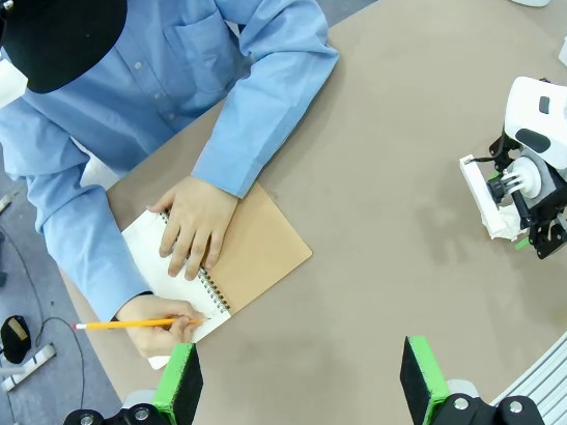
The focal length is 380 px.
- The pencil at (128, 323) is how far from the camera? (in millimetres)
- Around 452 mm.
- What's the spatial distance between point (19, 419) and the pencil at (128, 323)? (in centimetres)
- Around 185.1 cm.
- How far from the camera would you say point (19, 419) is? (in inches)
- Around 56.8 in.
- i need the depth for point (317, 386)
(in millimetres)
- Around 449 mm.
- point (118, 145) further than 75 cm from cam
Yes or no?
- No.
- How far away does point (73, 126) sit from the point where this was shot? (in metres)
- Around 0.515 m.
